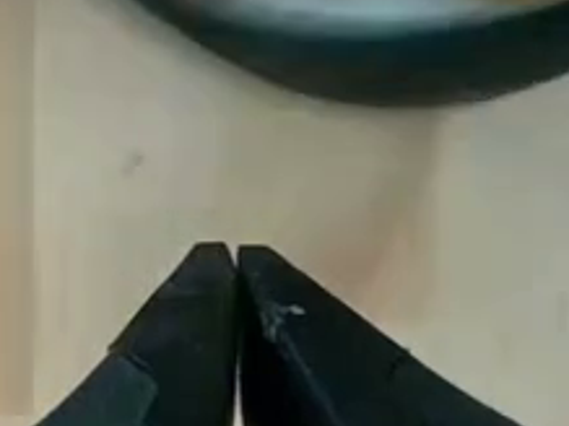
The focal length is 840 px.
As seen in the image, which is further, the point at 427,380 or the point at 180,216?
the point at 180,216

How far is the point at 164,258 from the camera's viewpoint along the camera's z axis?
0.157m

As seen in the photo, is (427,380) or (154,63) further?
(154,63)

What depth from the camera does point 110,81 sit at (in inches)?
6.10

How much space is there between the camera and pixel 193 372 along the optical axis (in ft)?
0.234

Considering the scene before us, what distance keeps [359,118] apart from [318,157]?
1.0 cm

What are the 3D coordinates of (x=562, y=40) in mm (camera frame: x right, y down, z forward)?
(48, -30, 153)

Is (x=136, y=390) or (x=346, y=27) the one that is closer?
(x=136, y=390)

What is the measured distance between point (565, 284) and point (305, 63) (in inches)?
2.43

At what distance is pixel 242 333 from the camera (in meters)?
0.089

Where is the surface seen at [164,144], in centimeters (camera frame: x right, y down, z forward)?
(-2.3, -1.3, 15.6)

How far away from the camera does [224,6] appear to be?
149mm

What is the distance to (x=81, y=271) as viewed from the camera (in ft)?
0.514

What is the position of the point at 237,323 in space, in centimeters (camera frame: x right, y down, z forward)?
(-0.5, 1.1, 8.6)

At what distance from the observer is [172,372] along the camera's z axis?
71 millimetres

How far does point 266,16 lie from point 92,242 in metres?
0.053

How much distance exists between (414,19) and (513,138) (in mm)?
29

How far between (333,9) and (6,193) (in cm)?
7.0

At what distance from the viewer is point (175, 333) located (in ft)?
0.257

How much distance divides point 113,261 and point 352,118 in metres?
0.052

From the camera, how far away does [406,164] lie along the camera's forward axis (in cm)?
15.9
